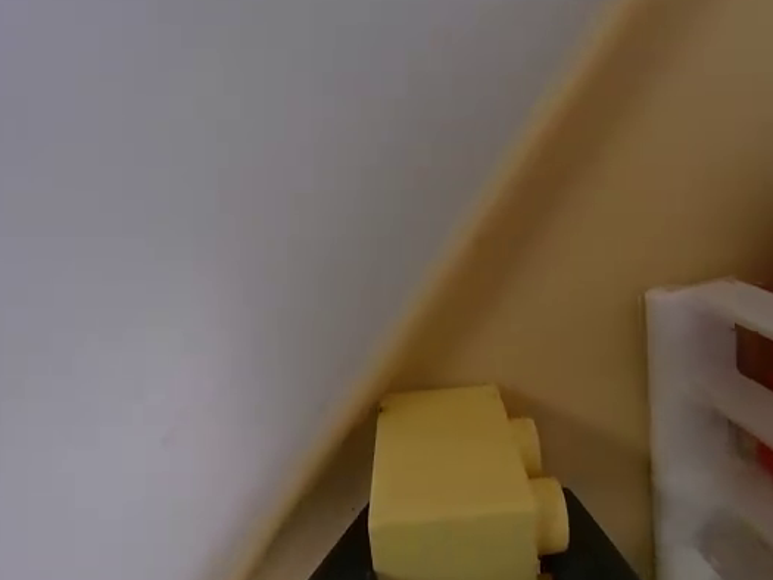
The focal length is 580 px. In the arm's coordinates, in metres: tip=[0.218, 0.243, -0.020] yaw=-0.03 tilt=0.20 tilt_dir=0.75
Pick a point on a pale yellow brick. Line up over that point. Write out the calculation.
Pale yellow brick: at (452, 543)
Going straight down, the gripper lands at: (467, 521)
Error right in the picture ≈ -0.006 m
Error up in the picture ≈ 0.017 m, after correcting for the viewing angle (in raw pixels, the point is below the landing spot)
Picture right, in the arm's axes = (cos(yaw), sin(yaw)) = (cos(-0.03), sin(-0.03)) = (1.000, -0.030)
Picture up, in the arm's axes = (-sin(yaw), cos(yaw)) = (0.030, 1.000)
Move = error right * picture right + error up * picture up = -0.006 * (1.000, -0.030) + 0.017 * (0.030, 1.000) = (-0.005, 0.017) m
Goal = tip + move = (0.218, 0.243) + (-0.005, 0.017) = (0.213, 0.260) m
Distance to move = sqrt((-0.005)^2 + 0.017^2) = 0.018 m
Lined up to begin with (within 0.02 m)? 0.018 < 0.02, so yes
